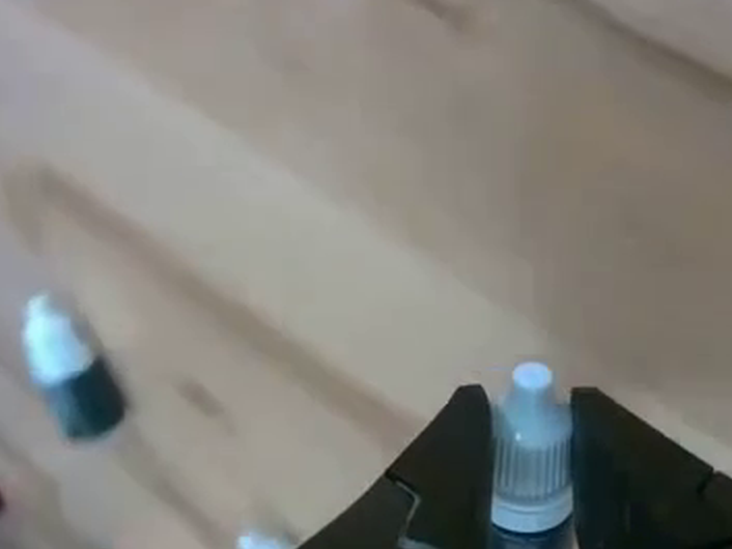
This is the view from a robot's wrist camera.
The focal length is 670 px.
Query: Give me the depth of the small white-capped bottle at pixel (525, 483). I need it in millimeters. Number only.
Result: 94
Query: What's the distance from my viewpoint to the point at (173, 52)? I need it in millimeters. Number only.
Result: 155
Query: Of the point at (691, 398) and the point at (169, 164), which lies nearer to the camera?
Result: point at (691, 398)
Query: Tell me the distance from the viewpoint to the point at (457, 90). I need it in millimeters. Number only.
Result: 115
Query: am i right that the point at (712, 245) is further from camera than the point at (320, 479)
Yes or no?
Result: no
